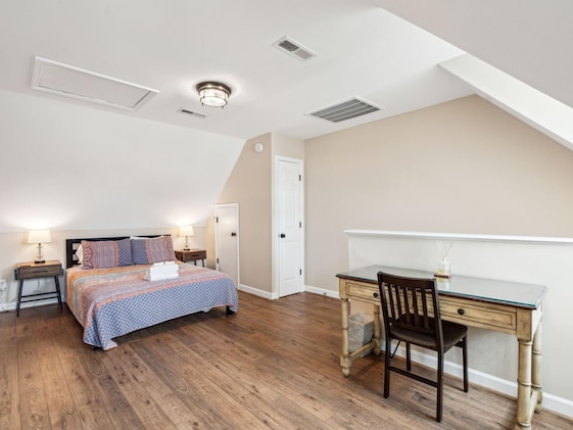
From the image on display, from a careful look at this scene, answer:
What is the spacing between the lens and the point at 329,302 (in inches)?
175

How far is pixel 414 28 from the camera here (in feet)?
6.91

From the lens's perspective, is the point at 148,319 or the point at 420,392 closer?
the point at 420,392

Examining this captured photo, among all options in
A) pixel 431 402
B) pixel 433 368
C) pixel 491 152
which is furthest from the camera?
pixel 491 152

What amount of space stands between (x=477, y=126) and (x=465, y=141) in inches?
7.3

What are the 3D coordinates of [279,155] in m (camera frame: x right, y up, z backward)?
(-0.12, 0.92, -4.70)

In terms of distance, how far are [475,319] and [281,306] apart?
277 centimetres

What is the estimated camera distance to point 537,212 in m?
2.92

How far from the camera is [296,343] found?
3.09m

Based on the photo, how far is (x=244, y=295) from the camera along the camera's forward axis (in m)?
4.91

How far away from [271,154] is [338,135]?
106 cm

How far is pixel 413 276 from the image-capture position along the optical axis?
7.85 ft

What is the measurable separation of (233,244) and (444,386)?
3.83 m

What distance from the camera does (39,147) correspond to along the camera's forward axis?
353cm

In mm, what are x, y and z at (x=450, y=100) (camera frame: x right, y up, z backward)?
(1831, 1277, -3420)

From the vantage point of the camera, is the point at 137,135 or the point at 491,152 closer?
the point at 491,152

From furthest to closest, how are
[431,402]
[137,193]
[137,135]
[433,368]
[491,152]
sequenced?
[137,193] → [137,135] → [491,152] → [433,368] → [431,402]

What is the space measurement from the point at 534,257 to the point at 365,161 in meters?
2.50

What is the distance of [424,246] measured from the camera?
2555mm

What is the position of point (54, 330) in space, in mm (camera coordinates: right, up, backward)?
(-2671, -1328, -3450)

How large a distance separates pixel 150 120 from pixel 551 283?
14.1 feet

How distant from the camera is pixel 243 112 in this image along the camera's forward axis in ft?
12.2

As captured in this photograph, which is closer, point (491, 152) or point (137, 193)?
point (491, 152)
